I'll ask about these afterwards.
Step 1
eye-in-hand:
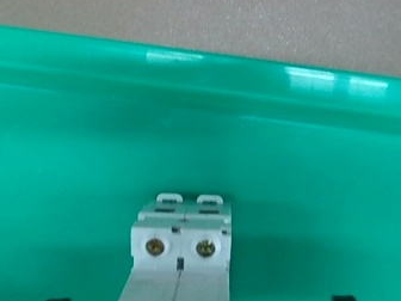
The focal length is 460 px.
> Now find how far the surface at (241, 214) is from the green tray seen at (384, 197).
64 millimetres
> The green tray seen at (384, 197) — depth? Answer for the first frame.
199 millimetres
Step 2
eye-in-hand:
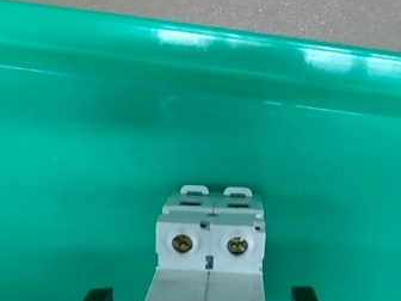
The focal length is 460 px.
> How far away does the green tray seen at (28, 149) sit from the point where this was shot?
193 millimetres
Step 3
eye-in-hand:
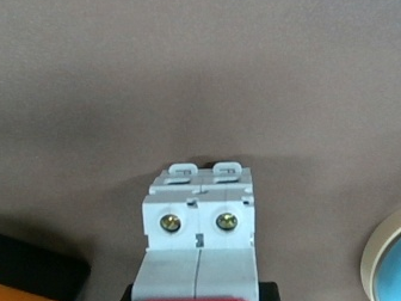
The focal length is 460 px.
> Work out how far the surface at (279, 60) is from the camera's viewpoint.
177 millimetres
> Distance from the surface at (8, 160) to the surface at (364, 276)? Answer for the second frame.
156 millimetres
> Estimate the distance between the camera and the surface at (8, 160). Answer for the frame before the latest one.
195 millimetres
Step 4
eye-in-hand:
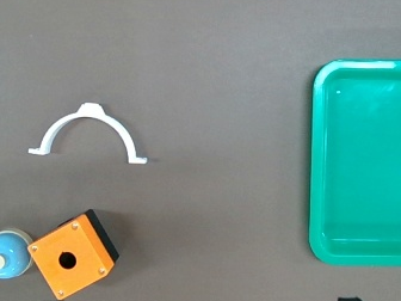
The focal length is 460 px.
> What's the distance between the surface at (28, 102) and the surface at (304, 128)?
365 millimetres
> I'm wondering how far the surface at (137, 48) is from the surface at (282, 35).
188 millimetres
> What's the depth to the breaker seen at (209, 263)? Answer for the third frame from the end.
148 millimetres
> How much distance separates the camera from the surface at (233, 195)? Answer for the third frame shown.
152 millimetres
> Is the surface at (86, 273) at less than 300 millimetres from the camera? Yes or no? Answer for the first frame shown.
yes
